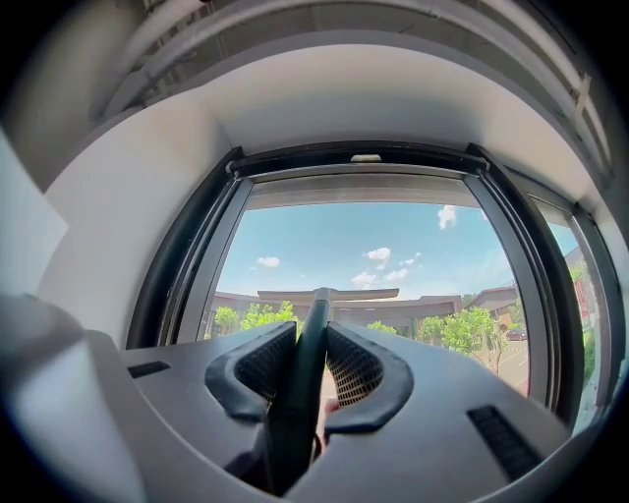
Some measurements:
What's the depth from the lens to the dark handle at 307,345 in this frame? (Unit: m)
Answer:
Around 0.094 m.
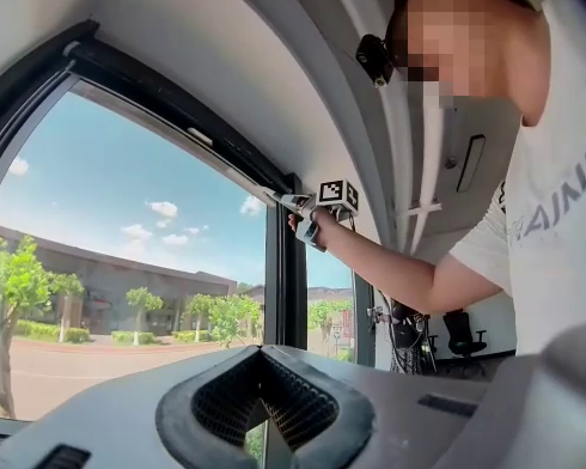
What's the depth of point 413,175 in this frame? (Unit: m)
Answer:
Around 1.277 m.
